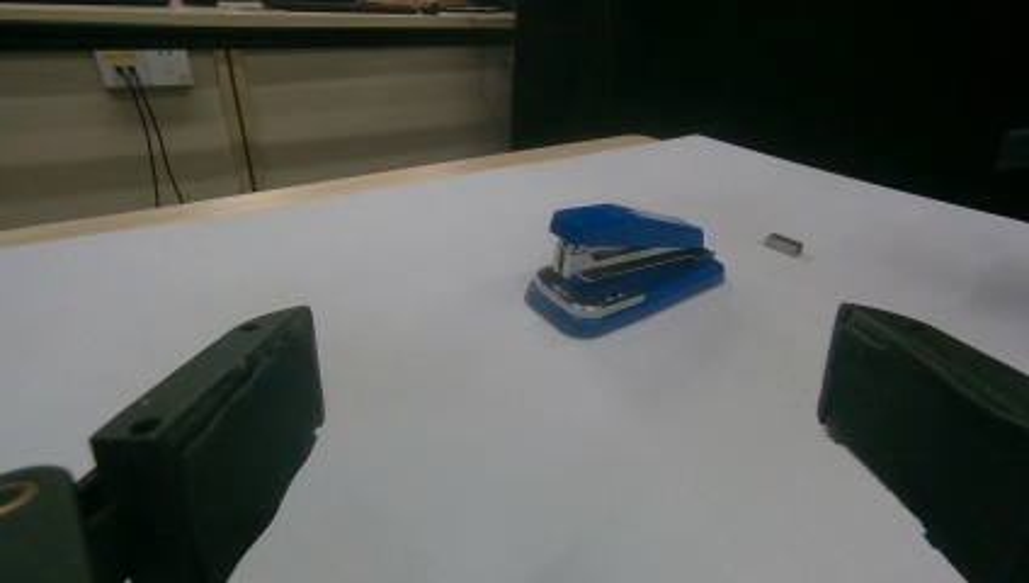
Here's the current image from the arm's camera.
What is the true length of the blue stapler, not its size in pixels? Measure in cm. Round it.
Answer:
About 11 centimeters
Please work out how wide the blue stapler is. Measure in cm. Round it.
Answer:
About 7 centimeters
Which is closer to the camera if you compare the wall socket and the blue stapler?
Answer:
The blue stapler
